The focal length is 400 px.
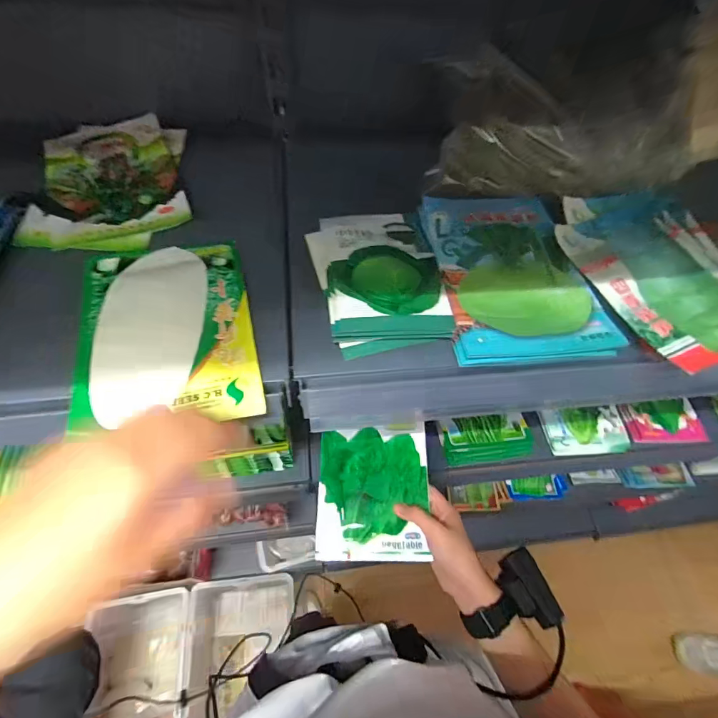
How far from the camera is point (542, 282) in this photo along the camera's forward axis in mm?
350

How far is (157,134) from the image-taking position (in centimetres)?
45.0

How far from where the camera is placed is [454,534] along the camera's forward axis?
16.65 inches

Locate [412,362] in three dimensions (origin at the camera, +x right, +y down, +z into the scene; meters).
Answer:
(0.043, 0.003, 0.320)

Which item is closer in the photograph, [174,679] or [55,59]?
[55,59]

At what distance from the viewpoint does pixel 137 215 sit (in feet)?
1.250

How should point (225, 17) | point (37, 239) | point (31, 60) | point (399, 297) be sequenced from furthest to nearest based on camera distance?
point (31, 60), point (225, 17), point (37, 239), point (399, 297)

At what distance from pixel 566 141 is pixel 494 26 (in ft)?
0.434

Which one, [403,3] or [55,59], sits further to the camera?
[55,59]

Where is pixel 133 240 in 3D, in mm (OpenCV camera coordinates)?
(-209, -109, 367)

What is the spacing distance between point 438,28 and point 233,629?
1531 millimetres

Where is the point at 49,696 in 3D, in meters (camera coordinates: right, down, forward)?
(-0.626, 0.684, 0.803)

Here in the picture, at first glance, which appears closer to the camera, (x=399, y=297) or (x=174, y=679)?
(x=399, y=297)

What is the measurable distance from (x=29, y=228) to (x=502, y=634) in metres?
0.593

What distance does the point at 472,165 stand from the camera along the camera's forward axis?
16.59 inches

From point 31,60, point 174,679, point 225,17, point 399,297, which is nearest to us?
point 399,297

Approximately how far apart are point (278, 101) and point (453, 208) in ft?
0.737

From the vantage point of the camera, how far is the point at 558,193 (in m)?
0.408

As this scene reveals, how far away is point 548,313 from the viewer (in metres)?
0.328

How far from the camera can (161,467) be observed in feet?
0.591

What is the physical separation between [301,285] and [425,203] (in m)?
0.156

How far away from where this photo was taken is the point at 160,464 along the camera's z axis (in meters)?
0.180

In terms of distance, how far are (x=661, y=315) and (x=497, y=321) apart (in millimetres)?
132
